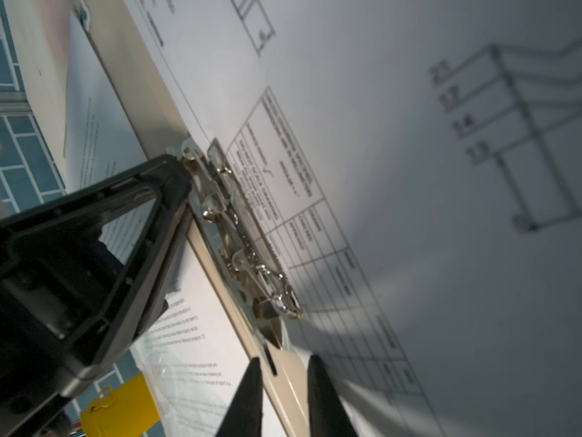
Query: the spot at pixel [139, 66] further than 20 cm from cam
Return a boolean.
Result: false
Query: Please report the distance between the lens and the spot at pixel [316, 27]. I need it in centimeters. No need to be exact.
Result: 5 cm
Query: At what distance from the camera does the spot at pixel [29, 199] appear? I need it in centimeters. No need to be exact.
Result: 51 cm
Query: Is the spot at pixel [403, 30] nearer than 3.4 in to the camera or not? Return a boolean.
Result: true
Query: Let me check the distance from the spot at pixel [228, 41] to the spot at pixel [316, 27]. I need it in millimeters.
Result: 28 mm
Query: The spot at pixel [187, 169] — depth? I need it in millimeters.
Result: 99 mm
